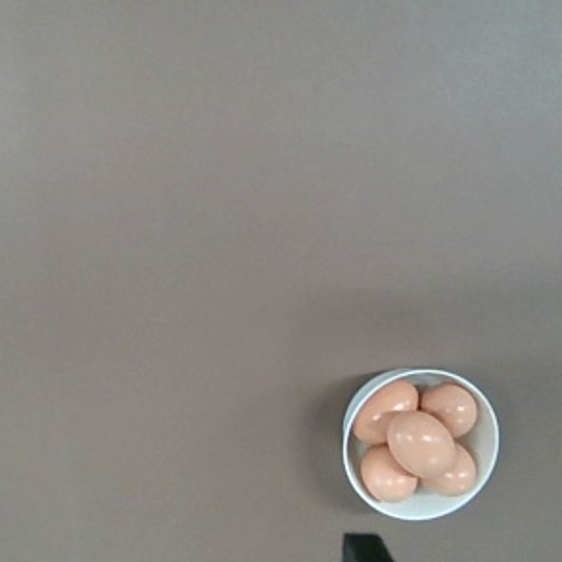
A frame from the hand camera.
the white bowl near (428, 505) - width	115 mm
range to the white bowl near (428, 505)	565 mm
